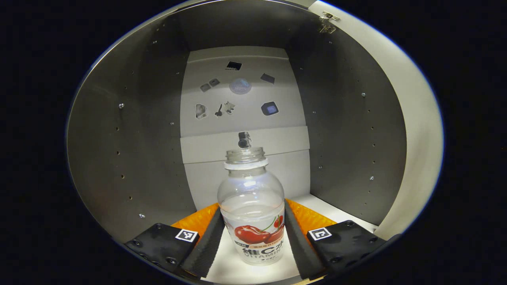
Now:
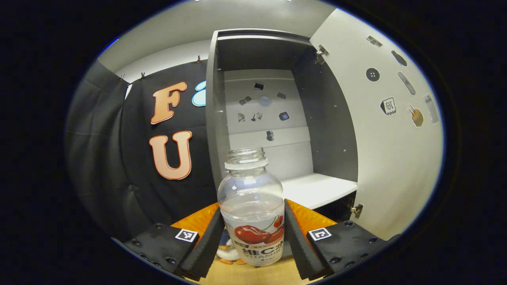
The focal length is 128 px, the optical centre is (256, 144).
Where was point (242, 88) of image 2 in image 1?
[208, 69]
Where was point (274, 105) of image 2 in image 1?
[255, 92]
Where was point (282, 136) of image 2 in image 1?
[264, 141]
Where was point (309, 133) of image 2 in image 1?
[309, 138]
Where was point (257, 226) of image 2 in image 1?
moved
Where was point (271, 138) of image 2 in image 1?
[245, 144]
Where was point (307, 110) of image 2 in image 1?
[306, 100]
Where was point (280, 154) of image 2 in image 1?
hidden
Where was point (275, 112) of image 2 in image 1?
[255, 102]
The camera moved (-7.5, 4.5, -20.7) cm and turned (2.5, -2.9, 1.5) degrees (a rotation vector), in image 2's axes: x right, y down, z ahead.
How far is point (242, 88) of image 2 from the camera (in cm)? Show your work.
Match in image 1: (208, 69)
Lens distortion: too large to triangulate
Depth by eye ≈ 55.6 cm
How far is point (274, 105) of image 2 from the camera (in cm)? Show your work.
Match in image 1: (255, 92)
Lens distortion: too large to triangulate
Depth by eye ≈ 56.9 cm
